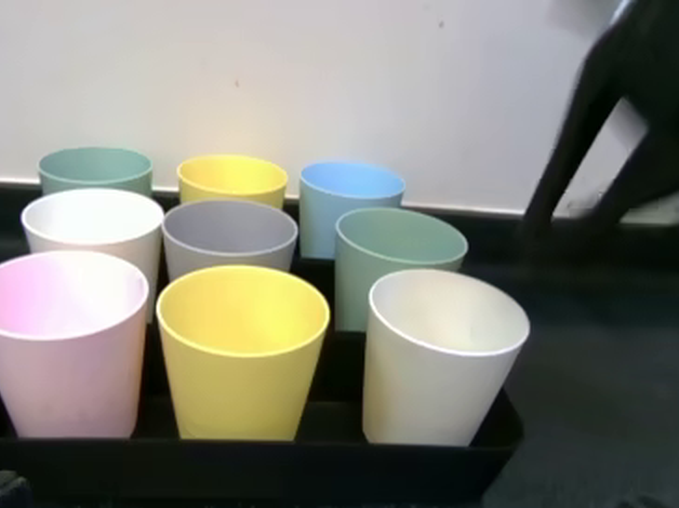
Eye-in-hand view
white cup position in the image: (445,354)
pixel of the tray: (227,462)
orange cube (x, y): Not in this picture
